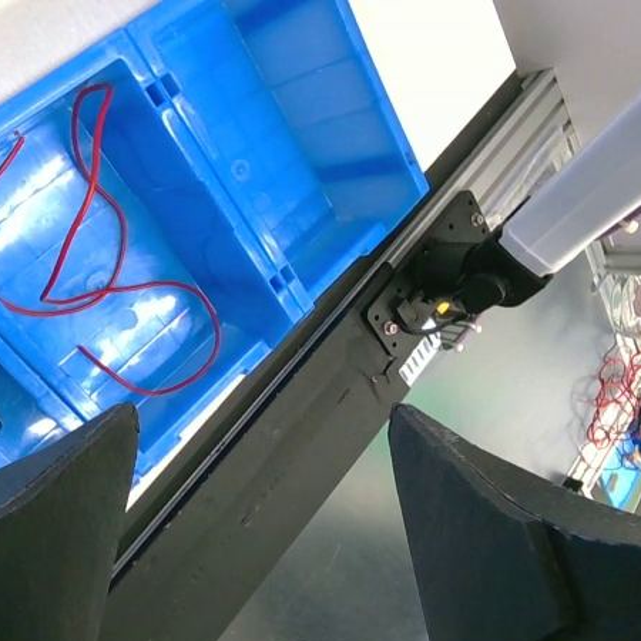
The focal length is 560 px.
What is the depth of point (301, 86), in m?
0.438
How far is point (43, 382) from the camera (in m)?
0.298
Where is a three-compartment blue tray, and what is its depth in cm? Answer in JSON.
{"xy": [259, 167], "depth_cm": 47.3}
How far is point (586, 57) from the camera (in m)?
0.643
